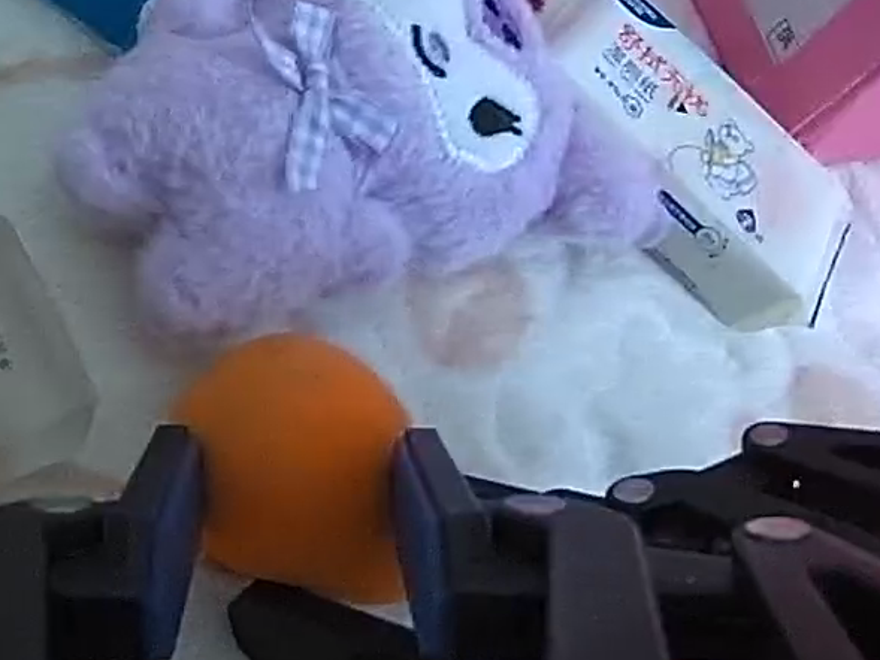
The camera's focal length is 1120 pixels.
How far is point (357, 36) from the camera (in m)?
0.19
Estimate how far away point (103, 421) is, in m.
0.18
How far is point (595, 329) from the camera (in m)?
0.22
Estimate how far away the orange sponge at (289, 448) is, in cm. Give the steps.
True span ≈ 3.5 cm
Edges: (286, 581), (292, 334)
Span in the image = √((292 − 286)² + (581 − 334)²) = 247 px
Depth = focal length × true span ÷ span in the image = 1120 × 3.5 ÷ 247 = 15.9 cm
